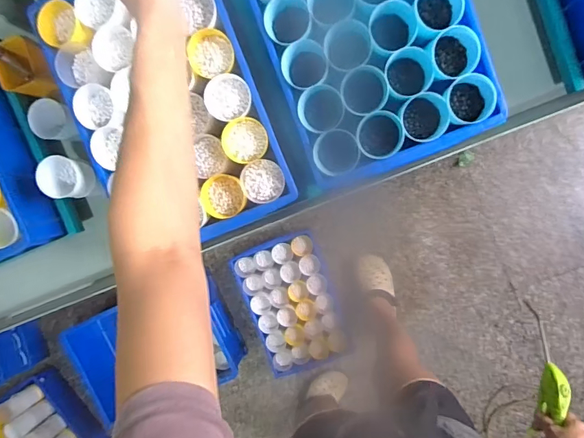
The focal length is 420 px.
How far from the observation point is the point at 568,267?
118.6 cm

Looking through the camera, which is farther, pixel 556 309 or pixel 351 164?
pixel 556 309

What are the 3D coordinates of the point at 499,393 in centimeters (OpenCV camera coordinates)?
(65.0, 54.3, 124.5)

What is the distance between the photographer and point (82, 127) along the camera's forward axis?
0.625 meters

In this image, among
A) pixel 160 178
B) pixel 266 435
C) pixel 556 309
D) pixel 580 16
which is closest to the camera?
pixel 160 178

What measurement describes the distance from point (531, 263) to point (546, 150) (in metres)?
0.336

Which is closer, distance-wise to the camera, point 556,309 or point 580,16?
point 580,16

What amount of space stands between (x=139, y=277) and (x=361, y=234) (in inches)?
41.15

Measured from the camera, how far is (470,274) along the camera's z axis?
122.6 cm

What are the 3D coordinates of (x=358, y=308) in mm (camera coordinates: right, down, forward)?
(220, 295, 1344)

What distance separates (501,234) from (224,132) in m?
0.953

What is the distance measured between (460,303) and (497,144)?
48.2cm

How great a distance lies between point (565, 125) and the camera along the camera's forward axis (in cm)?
118.2

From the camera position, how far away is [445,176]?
1230mm

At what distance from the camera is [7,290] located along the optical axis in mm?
1352

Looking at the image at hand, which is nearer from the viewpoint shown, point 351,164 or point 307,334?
point 351,164

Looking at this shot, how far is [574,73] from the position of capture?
0.610 metres

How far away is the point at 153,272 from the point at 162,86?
0.170 metres

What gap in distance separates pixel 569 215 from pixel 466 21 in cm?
80.9

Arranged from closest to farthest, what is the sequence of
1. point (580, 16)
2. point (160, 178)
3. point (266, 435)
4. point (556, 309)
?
point (160, 178) → point (580, 16) → point (556, 309) → point (266, 435)

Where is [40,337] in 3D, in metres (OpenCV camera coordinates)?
(-0.863, 0.410, 1.450)

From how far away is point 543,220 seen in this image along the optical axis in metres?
1.165

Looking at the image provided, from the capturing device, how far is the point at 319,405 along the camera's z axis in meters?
1.349
